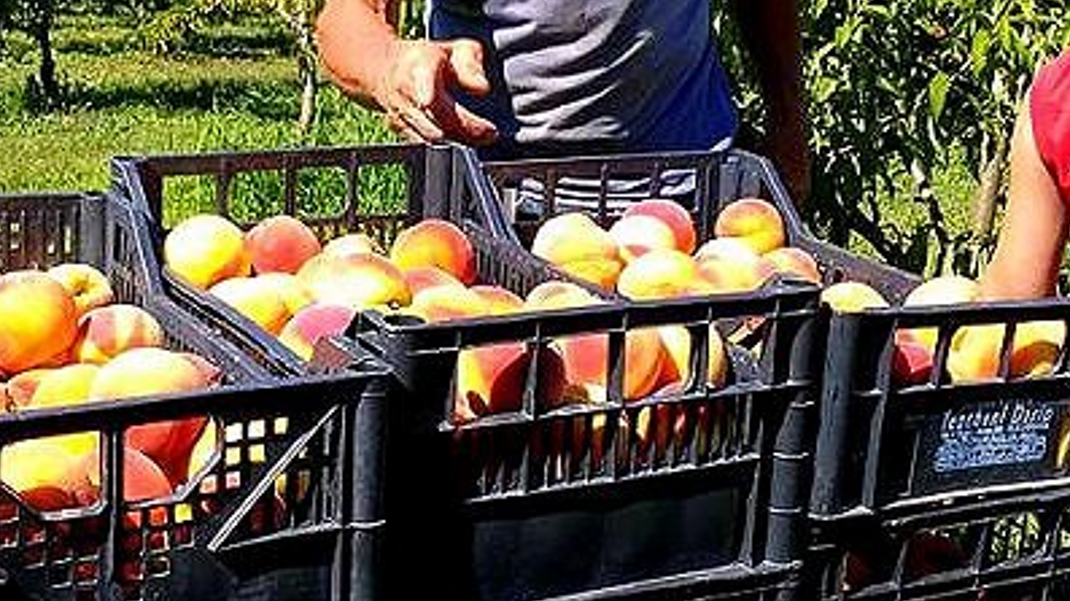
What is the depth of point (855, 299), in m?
2.242
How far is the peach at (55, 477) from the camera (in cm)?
164.6
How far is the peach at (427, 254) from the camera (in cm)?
236.5
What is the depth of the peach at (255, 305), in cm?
221.9
